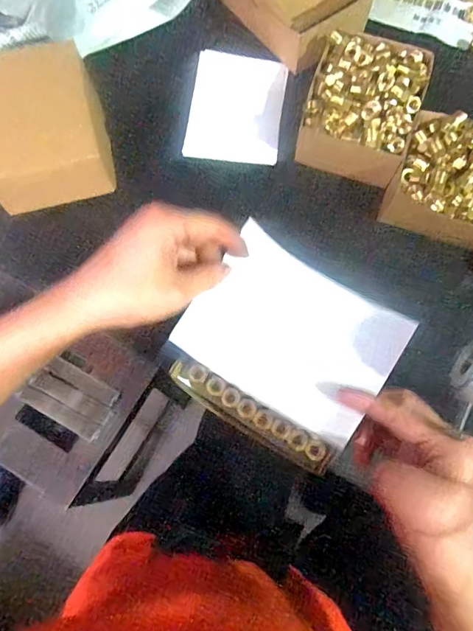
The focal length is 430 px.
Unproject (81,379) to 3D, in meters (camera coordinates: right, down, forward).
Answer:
(-0.239, 0.098, 0.668)

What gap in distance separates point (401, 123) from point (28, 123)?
391 mm

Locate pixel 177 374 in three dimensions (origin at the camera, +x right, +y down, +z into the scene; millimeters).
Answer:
(-55, 55, 405)

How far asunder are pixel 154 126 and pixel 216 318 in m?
0.389

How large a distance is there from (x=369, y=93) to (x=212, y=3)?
0.866 ft

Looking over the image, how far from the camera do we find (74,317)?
0.277 m

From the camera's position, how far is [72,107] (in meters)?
0.457

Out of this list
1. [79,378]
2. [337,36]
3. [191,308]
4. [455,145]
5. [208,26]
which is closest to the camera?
[191,308]

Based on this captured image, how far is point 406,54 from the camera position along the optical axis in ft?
1.621

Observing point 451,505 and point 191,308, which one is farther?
point 191,308

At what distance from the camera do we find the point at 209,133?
520 millimetres

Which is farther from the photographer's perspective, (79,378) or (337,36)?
(79,378)

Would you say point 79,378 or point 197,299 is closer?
point 197,299

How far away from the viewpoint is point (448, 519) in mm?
248

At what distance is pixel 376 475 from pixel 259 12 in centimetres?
55.2

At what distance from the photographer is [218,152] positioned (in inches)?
20.22

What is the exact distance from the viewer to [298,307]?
33.4 cm

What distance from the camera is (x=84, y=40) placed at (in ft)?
1.738

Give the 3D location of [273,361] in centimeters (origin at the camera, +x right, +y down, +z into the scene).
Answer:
(2.8, 3.5, 32.7)

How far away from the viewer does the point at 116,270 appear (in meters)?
0.279

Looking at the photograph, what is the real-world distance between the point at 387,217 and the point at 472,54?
0.266m

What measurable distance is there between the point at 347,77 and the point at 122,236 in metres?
0.344

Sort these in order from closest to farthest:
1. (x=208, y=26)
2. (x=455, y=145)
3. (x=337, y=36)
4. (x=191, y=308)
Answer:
(x=191, y=308)
(x=455, y=145)
(x=337, y=36)
(x=208, y=26)
